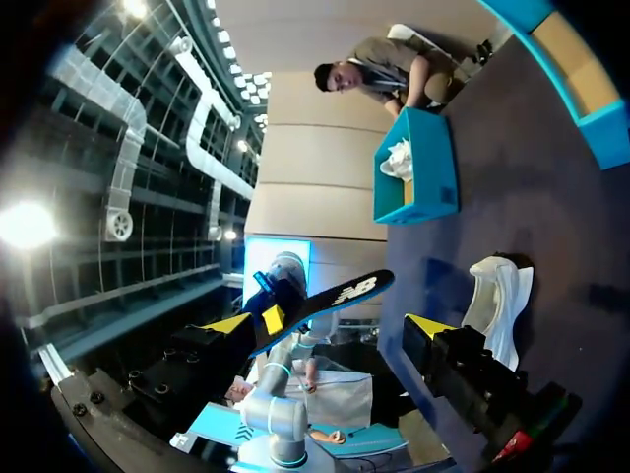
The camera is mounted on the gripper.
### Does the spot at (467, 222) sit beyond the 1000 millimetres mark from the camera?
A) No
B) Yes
A

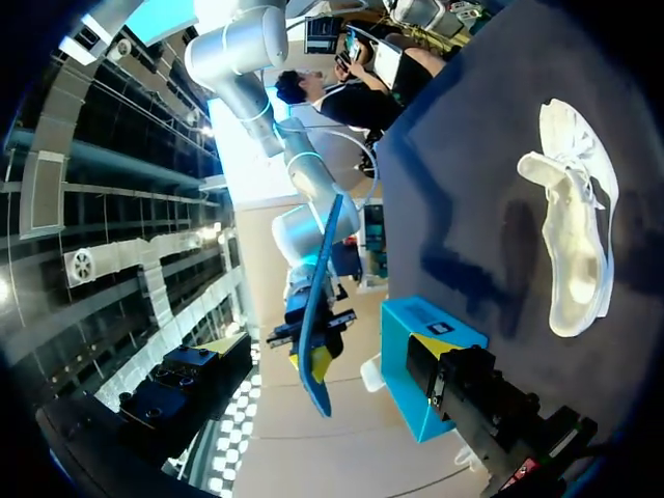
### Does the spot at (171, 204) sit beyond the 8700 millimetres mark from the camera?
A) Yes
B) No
B

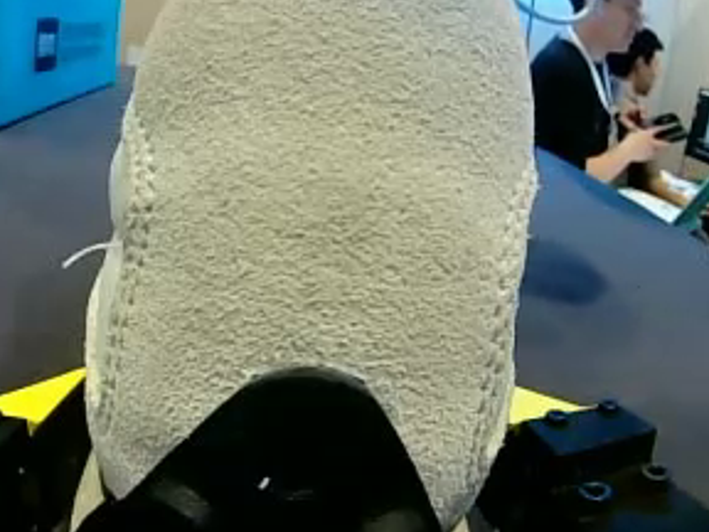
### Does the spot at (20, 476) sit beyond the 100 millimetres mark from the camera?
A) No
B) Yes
A

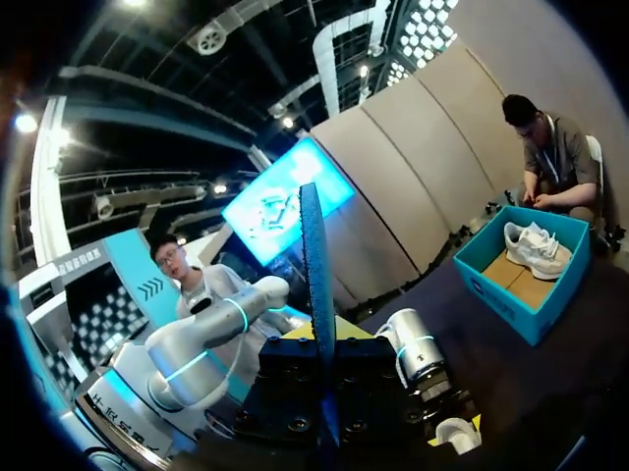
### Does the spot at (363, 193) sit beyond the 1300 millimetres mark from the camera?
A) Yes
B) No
A

